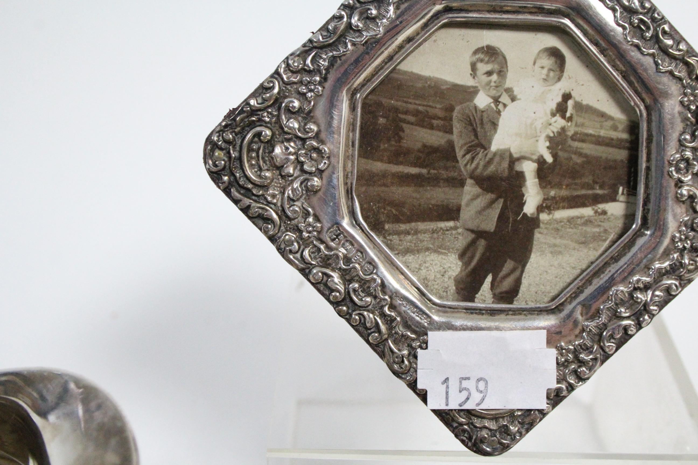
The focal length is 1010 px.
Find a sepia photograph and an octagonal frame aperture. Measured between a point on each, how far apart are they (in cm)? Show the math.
Sepia photograph: pixel (498, 164), depth ≈ 22.4 cm
Octagonal frame aperture: pixel (487, 20), depth ≈ 22.1 cm
Gap across the image ≈ 3.2 cm
Depth gap = 22.4 - 22.1 = 0.3 cm
Straight-line distance = √(gap across the image² + depth gap²) = √(3.2² + 0.3²) = 3.2 cm
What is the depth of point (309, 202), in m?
0.219
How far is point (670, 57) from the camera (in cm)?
22.0
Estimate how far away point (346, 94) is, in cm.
21.9
